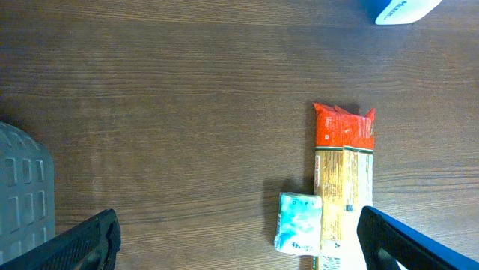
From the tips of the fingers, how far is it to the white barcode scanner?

17.2 inches

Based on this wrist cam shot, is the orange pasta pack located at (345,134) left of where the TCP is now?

No

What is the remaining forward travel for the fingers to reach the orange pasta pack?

9.0 inches

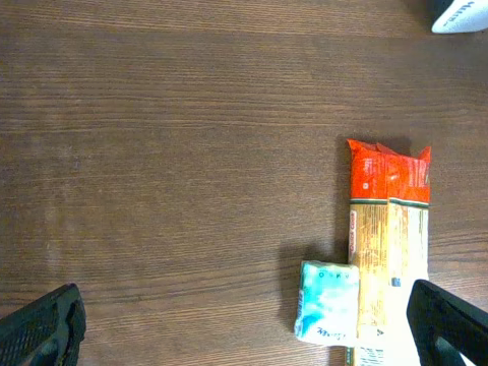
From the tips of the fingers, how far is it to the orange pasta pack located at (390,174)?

11.1 inches

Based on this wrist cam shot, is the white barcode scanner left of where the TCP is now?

No

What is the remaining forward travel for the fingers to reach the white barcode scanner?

13.7 inches

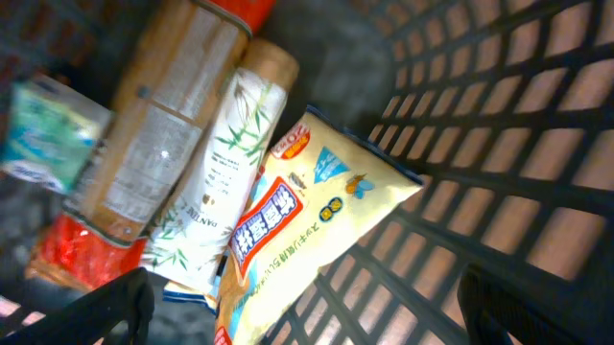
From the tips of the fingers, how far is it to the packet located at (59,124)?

8.4 inches

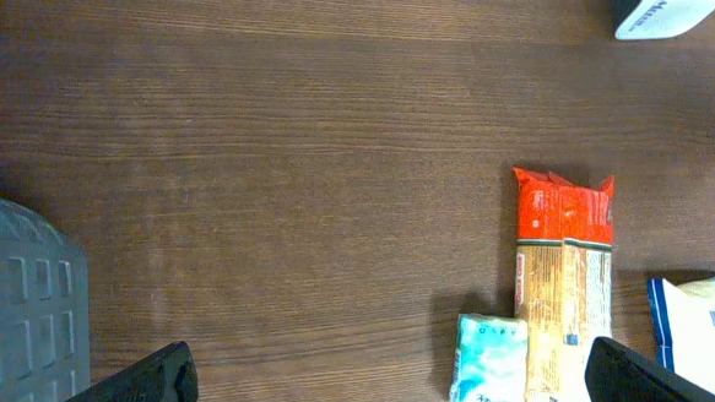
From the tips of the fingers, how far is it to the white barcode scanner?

16.8 inches

